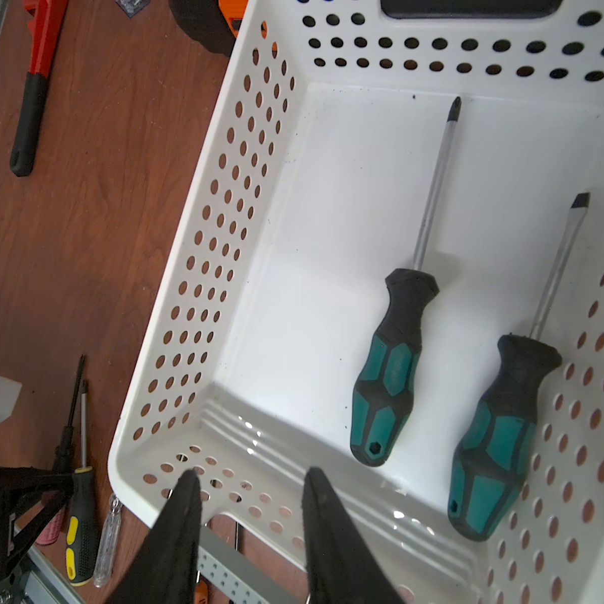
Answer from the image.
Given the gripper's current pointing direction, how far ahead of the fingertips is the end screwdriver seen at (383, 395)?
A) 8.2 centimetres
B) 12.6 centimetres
A) 8.2 centimetres
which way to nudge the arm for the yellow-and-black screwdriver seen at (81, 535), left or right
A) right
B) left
B) left
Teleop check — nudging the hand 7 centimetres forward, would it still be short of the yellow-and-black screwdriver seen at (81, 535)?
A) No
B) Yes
B) Yes
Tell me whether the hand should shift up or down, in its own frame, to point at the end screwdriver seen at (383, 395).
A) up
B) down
B) down
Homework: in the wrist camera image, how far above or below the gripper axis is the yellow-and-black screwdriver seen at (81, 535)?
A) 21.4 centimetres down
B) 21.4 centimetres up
A) 21.4 centimetres down
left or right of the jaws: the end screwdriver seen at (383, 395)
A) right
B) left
A) right
